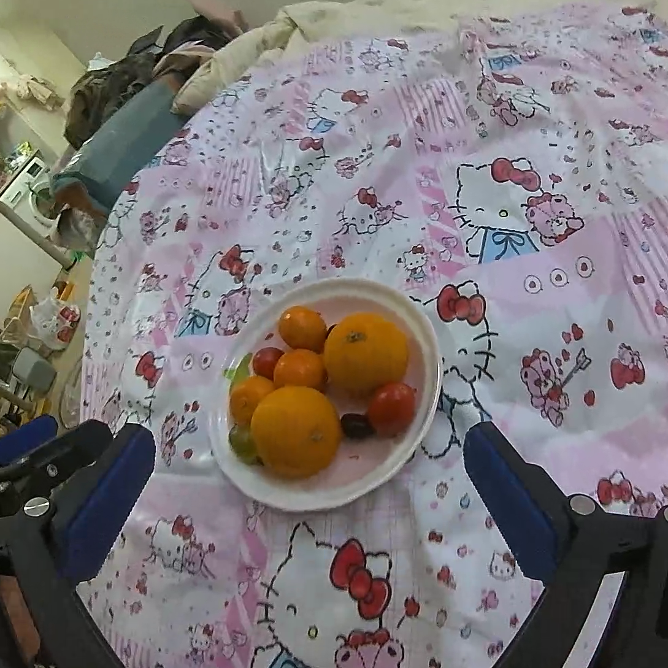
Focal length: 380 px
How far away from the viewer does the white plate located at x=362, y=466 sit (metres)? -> 0.250 metres.
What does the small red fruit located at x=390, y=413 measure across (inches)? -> 1.2 inches.
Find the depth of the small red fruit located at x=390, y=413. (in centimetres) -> 24.3 centimetres.
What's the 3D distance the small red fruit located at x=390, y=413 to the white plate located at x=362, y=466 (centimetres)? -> 4.4 centimetres.
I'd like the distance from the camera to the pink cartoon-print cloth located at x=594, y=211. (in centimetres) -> 23.2 centimetres.
